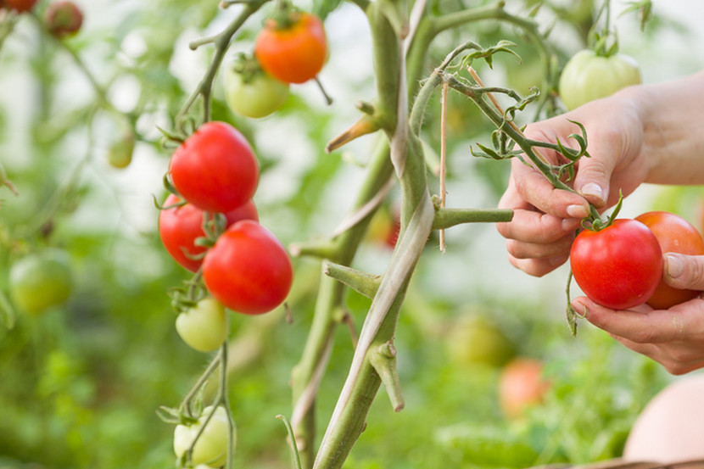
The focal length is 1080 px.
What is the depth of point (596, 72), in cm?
78.0
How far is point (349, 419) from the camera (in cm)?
61.1
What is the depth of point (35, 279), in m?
0.896
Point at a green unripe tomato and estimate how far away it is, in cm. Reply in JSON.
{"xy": [595, 77], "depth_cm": 78.1}
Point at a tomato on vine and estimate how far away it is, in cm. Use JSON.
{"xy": [192, 228], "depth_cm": 60.6}
